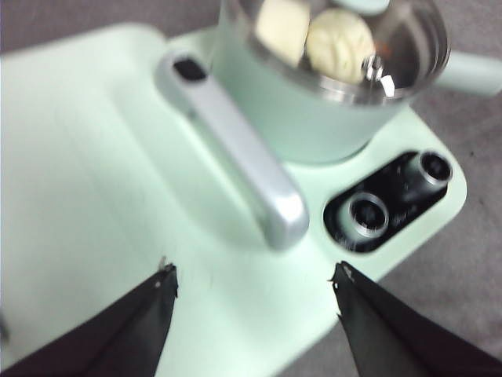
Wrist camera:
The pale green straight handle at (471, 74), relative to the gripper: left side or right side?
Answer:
The pale green straight handle at (471, 74)? right.
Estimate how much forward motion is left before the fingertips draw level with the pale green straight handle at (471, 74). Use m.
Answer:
Something like 0.191 m.
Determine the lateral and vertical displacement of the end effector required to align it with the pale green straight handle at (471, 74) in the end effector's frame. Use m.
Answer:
You'd move 0.175 m right and 0.057 m up.
